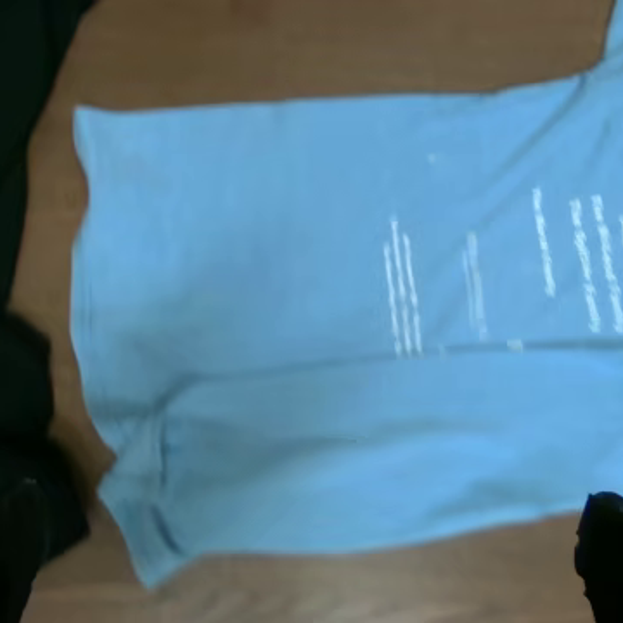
Question: Camera stays still; the light blue T-shirt at (x=454, y=310) moves. Right or left to be horizontally centred?
Answer: Left

Question: Does a forward translation of 500 mm leave the gripper's fingertips short of the point level with the light blue T-shirt at (x=454, y=310)? Answer yes or no.
Answer: No

